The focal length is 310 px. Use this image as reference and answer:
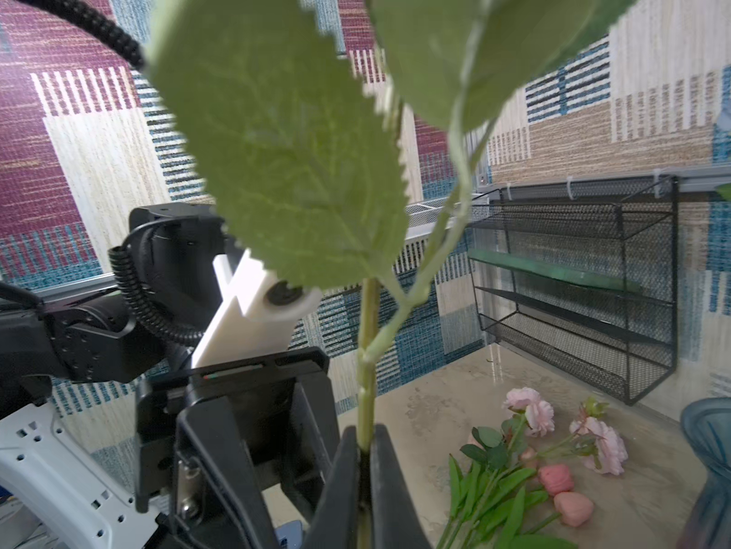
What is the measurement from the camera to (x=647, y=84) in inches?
17.85

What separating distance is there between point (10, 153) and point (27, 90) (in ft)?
0.323

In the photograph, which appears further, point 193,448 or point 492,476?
point 492,476

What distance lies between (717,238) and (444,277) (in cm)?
49.1

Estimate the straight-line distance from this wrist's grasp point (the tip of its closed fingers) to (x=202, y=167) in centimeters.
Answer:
8.4

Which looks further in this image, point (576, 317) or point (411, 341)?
point (411, 341)

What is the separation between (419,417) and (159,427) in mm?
577

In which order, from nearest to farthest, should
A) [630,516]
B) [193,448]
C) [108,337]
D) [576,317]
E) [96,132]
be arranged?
[193,448] → [108,337] → [630,516] → [96,132] → [576,317]

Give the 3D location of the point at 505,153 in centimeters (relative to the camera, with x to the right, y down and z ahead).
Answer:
(32.8, -26.4, 72.1)

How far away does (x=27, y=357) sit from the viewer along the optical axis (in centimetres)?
27.7

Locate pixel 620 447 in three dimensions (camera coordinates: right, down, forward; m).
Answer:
(0.371, 0.234, 0.451)

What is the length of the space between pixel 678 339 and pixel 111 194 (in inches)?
39.48

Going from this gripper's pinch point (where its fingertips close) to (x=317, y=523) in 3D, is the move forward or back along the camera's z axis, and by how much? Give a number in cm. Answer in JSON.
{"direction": "back", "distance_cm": 3.4}

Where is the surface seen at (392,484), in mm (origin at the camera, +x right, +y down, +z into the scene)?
(6, 45, 71)

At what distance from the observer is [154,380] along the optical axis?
0.166m

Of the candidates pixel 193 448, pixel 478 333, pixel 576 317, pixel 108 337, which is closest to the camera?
pixel 193 448

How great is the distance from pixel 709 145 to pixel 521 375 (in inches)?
19.49

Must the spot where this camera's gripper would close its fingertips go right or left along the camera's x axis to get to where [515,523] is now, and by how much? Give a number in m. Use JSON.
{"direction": "right", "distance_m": 0.200}

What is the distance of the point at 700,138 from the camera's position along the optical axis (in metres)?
0.422

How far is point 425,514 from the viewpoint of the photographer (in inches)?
18.53

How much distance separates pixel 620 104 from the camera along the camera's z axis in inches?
19.35

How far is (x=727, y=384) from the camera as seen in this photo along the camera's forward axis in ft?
1.533

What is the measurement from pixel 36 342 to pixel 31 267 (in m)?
0.394

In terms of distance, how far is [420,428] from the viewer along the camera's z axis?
62.8 centimetres

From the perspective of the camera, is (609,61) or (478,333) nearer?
(609,61)

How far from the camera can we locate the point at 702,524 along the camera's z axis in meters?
0.274

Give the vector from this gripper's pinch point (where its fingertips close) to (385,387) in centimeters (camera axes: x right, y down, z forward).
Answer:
(5.4, 23.2, 73.2)
